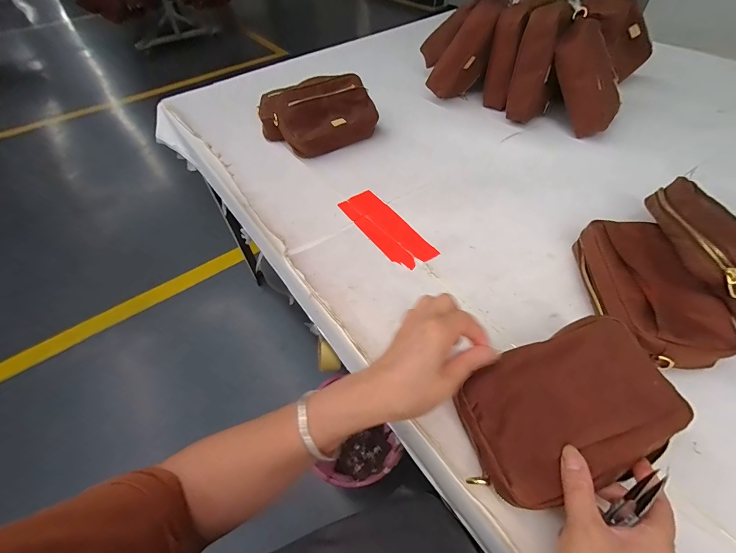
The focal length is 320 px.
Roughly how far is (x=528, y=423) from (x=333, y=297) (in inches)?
10.52

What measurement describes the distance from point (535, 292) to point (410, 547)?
37.9 cm

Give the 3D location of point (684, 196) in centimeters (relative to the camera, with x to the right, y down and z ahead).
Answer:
(41.6, -10.5, 42.6)

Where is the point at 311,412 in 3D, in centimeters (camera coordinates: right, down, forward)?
(-4.7, 11.2, 26.9)

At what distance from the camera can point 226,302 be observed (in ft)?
4.873

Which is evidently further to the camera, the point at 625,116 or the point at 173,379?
the point at 173,379

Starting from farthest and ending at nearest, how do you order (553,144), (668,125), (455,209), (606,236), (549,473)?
(668,125) → (553,144) → (455,209) → (606,236) → (549,473)

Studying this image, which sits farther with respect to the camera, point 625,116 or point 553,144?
point 625,116

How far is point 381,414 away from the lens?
0.816 ft

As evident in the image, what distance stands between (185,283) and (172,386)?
518 mm

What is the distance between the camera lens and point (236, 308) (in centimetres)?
149.2

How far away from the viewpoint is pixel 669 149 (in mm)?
815

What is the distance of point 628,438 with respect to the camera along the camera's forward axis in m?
0.282

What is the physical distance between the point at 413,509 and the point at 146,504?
1.185 ft

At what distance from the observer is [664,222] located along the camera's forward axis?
16.44 inches

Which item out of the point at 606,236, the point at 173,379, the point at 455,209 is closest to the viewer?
the point at 606,236

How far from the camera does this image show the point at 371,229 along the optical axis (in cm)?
53.6

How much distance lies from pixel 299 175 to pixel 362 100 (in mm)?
226

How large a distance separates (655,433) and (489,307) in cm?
20.0

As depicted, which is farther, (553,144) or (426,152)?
(553,144)

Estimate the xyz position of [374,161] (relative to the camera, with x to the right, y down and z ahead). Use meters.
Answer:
(0.012, -0.224, 0.635)

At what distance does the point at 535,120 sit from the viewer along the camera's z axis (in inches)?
29.19

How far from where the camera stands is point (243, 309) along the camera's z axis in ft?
4.914
